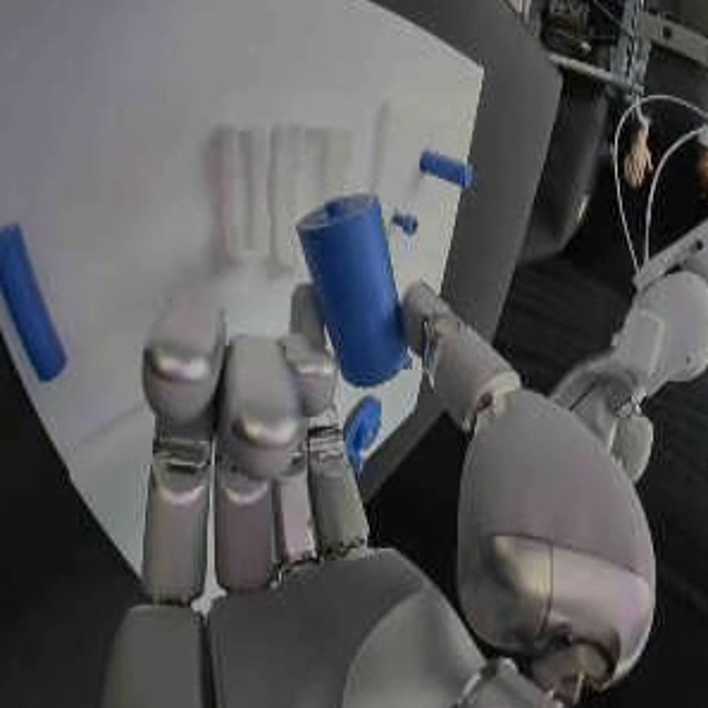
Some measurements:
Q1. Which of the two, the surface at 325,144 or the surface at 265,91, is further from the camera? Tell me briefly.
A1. Probably the surface at 325,144.

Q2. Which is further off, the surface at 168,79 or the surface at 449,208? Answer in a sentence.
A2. My answer is the surface at 449,208.

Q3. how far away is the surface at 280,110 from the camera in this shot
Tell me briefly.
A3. 13.8 cm, roughly.

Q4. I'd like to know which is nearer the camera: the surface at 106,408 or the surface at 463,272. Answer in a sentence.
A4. The surface at 106,408 is closer.

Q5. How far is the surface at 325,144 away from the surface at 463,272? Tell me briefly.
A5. Just about 31.5 cm.

